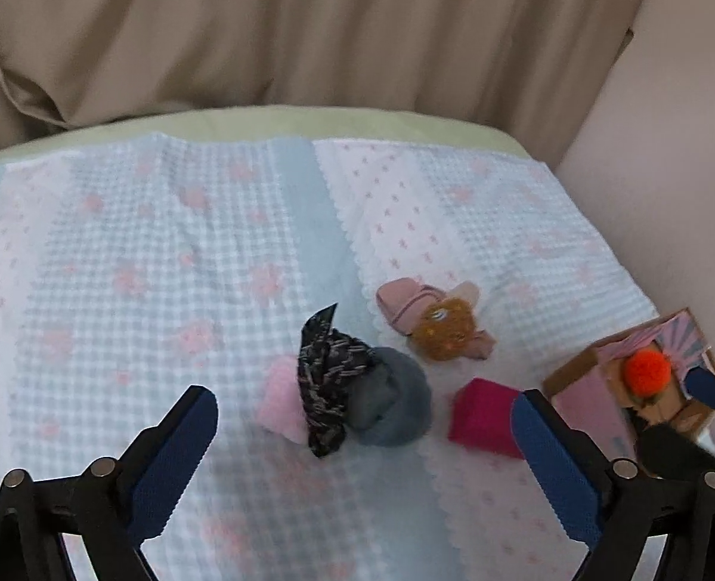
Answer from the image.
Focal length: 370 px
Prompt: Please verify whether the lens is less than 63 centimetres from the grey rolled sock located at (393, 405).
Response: Yep

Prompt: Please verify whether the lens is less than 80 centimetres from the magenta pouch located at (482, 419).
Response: Yep

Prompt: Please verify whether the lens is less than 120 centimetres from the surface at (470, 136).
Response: Yep

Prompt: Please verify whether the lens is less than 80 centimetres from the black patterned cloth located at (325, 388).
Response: Yep

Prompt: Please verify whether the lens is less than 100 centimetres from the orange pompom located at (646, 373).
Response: Yep

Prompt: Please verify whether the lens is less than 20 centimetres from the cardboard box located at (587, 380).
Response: Nope

